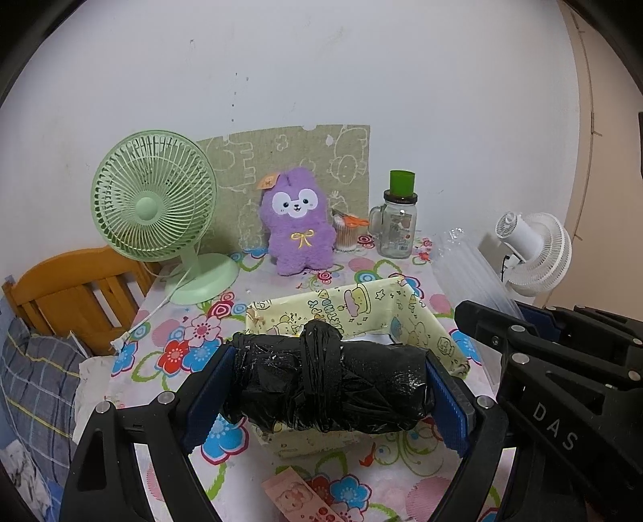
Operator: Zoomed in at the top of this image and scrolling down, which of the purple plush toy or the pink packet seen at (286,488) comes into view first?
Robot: The purple plush toy
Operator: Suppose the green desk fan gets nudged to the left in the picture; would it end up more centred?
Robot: No
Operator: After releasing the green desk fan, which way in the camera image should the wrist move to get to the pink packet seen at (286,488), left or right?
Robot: Right
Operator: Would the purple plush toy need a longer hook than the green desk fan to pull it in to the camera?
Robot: Yes
